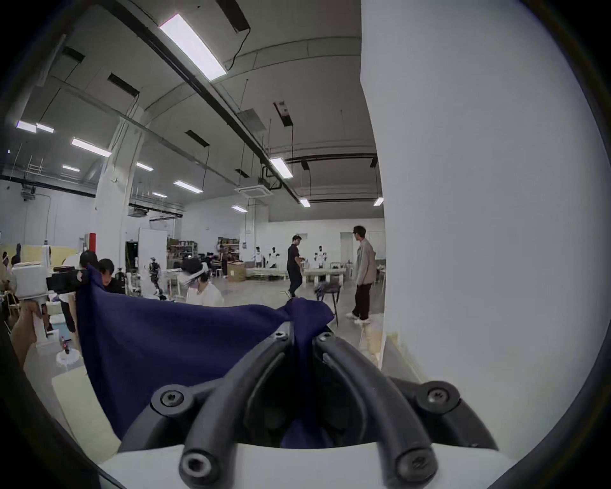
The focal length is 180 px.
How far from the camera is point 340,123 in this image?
4902 millimetres

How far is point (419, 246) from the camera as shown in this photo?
717 millimetres

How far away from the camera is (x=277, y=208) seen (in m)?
9.040

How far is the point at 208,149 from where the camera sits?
19.064 ft

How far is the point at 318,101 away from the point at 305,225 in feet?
18.730

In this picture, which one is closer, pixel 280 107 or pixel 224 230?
pixel 280 107

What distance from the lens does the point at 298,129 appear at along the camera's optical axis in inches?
207.84

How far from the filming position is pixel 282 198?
9050 mm

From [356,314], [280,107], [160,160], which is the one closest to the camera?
[356,314]

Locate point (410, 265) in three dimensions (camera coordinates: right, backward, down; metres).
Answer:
(0.534, -0.816, 0.103)

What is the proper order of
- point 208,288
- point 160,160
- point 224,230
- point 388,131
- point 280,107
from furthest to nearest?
point 224,230, point 160,160, point 280,107, point 208,288, point 388,131

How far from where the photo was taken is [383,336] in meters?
1.229

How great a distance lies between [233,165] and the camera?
738.9 cm

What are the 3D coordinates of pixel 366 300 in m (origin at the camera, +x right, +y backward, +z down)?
(1.062, -2.940, 0.953)

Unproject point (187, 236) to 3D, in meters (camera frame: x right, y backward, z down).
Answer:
(-7.356, -9.783, -0.543)

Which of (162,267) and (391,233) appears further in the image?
(162,267)

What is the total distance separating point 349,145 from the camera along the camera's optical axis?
6.108 metres

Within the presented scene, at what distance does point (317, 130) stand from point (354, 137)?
4.479 feet

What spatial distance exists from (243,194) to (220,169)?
3.175m

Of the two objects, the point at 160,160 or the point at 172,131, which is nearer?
the point at 172,131

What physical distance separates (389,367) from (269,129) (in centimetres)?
653.9

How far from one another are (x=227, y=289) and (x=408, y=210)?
637.1cm

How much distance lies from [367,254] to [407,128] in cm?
233.8
